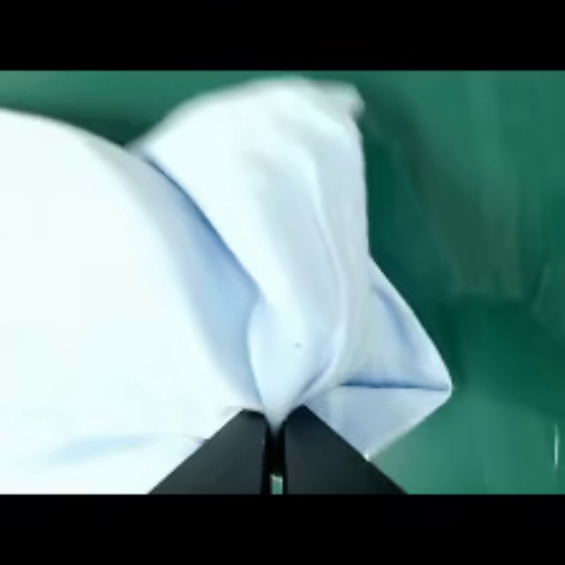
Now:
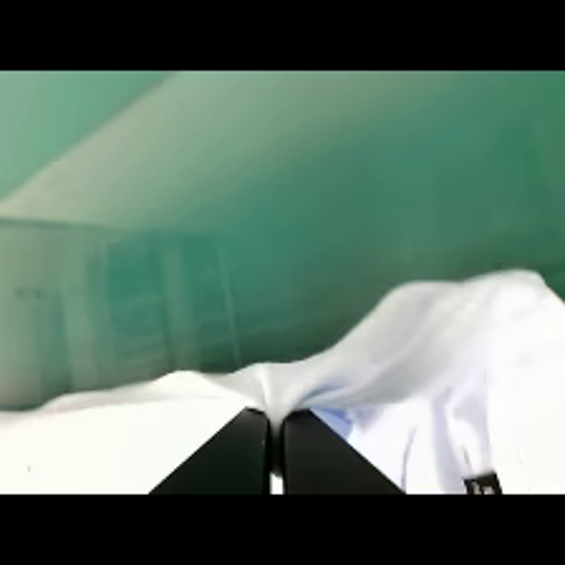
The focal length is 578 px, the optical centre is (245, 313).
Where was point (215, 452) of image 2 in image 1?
on the gripper
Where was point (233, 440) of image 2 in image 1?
on the gripper
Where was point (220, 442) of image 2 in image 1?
on the gripper
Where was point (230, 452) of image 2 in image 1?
on the gripper
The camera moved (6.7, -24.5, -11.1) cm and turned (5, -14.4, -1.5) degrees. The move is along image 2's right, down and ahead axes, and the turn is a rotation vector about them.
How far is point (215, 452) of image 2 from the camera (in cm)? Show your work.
Same point in image 1: it moves with the camera, so can't triangulate
Depth by eye: about 12.4 cm
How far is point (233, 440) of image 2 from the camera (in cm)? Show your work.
Same point in image 1: it moves with the camera, so can't triangulate
Depth by eye: about 13.0 cm
